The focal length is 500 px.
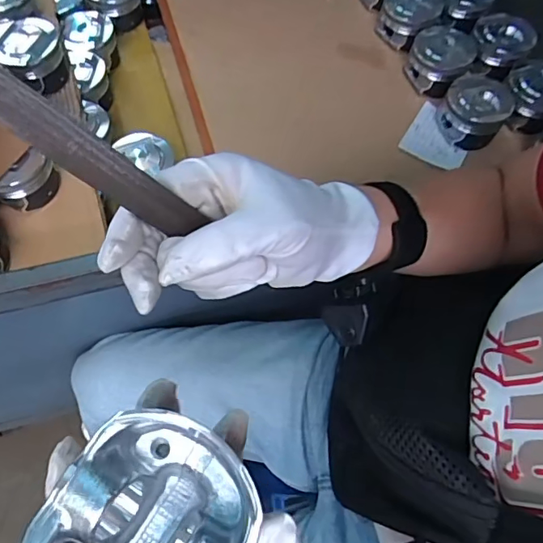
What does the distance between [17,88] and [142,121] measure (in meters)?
0.56

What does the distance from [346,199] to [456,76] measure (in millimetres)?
551

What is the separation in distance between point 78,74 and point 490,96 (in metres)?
0.54

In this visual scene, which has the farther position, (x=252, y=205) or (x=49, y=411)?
(x=49, y=411)

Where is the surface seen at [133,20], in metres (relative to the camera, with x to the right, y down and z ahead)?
(-0.216, -0.381, 0.764)

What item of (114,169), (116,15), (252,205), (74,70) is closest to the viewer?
(114,169)

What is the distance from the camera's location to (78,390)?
0.57m

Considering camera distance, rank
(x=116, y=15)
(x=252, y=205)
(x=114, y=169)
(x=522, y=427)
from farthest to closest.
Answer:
(x=116, y=15), (x=522, y=427), (x=252, y=205), (x=114, y=169)

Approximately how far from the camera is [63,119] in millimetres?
185

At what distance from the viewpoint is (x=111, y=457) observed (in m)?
0.18

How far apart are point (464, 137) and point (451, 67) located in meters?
0.10

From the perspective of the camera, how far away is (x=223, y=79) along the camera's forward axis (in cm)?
72.8

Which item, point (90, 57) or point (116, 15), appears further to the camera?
point (116, 15)

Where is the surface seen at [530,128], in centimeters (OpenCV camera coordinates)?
(33.9, -19.0, 75.5)

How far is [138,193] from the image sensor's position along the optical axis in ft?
0.74

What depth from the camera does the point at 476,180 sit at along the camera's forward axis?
39.1 cm

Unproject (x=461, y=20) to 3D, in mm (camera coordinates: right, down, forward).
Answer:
(266, -363, 809)

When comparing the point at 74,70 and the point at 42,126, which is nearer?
the point at 42,126

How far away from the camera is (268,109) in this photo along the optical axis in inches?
28.65

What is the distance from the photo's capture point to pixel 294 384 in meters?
0.51

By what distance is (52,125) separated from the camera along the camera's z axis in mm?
183

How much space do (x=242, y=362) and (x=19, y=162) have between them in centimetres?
31.7

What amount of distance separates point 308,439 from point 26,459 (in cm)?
66.1
